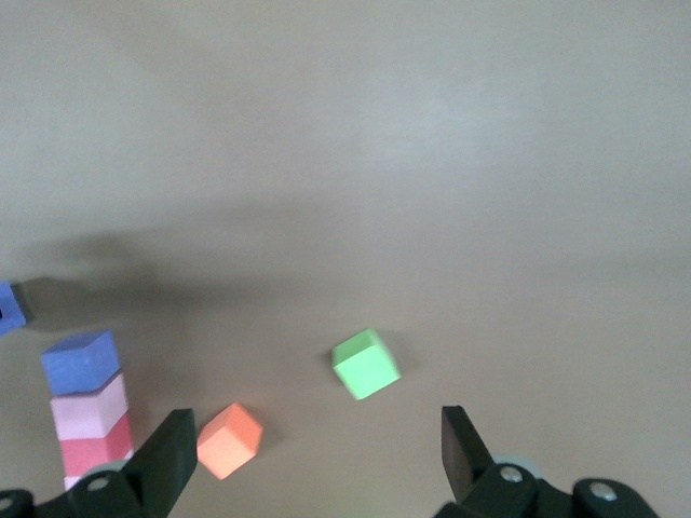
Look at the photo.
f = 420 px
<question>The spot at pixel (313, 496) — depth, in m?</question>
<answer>From the lens, the spot at pixel (313, 496) is about 0.651 meters away.</answer>
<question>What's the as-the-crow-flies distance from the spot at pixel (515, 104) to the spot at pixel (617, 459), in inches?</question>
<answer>The real-world distance between the spot at pixel (515, 104) and the spot at pixel (617, 459) is approximately 22.4 inches.</answer>
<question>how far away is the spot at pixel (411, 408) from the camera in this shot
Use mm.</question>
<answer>Along the camera's viewing axis, the spot at pixel (411, 408) is 620 millimeters out.</answer>
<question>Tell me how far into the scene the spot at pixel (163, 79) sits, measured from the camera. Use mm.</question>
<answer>The distance from the camera to the spot at pixel (163, 79) is 504 millimeters.</answer>
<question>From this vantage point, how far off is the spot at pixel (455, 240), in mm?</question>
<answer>From the viewpoint of this photo, the spot at pixel (455, 240) is 562 millimeters away.</answer>
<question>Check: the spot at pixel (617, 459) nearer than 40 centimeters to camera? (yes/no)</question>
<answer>No</answer>
